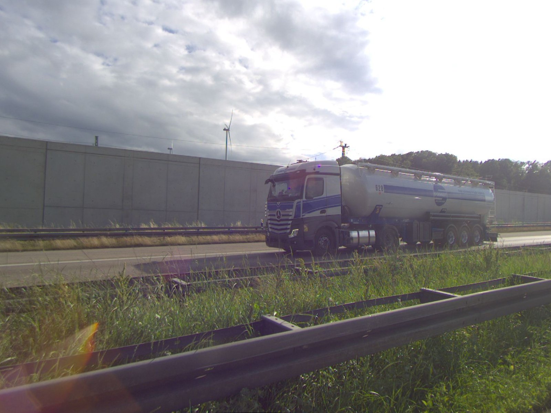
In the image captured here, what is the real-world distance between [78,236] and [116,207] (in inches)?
270

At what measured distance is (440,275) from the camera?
5.74 meters

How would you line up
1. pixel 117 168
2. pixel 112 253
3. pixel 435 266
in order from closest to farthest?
1. pixel 435 266
2. pixel 112 253
3. pixel 117 168

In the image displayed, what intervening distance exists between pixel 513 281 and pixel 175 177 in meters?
22.8

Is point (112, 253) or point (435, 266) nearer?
point (435, 266)

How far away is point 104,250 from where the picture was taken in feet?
43.3

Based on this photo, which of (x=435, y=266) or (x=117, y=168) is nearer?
(x=435, y=266)

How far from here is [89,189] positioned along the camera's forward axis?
841 inches

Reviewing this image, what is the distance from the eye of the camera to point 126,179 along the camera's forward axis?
2269cm

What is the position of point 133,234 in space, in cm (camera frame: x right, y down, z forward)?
(-728, 136, 1698)

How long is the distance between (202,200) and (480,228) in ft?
60.4

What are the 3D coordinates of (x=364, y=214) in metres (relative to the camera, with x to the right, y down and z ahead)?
(4.15, 0.35, 16.10)

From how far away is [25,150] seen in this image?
63.6 ft

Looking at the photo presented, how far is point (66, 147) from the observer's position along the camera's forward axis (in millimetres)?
20628

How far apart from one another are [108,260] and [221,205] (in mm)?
16377

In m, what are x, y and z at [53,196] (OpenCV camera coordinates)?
(-13.74, -0.60, 20.25)

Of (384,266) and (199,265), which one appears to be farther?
(199,265)

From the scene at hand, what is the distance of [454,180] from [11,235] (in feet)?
73.1

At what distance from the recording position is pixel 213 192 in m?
26.4

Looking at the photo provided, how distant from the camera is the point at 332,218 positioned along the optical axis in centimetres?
1371

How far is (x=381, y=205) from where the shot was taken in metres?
16.0

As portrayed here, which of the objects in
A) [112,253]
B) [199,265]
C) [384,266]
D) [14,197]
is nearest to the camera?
[384,266]

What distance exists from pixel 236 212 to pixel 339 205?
14.7 m
